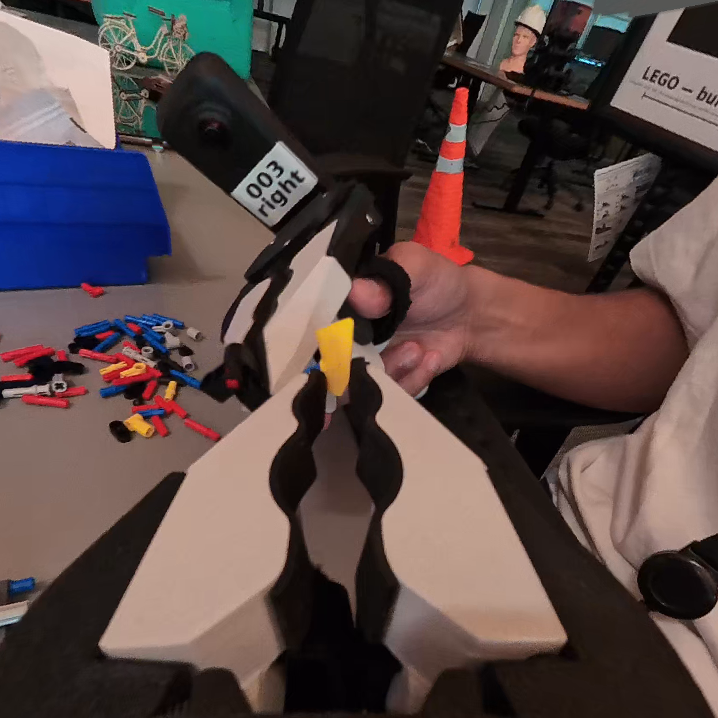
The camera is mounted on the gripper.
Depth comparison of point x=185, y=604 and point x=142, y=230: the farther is point x=142, y=230.
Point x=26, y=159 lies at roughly thirty centimetres from the camera.
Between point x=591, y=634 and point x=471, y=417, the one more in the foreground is point x=591, y=634.
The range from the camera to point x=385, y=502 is ten centimetres.
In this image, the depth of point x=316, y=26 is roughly one hundred twenty-two centimetres.
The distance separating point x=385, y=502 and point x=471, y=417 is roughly twenty-two centimetres.
